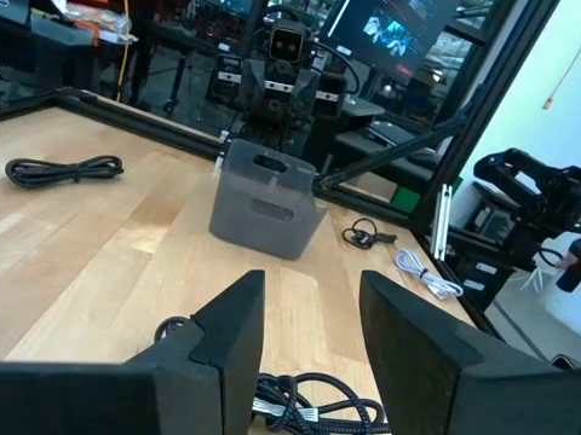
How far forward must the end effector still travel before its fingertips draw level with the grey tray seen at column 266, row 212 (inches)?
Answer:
Close to 13.5 inches.
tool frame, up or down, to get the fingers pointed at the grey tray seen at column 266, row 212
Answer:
Move the gripper down.
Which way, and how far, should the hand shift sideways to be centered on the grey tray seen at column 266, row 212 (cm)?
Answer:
Approximately 2.2 centimetres left.
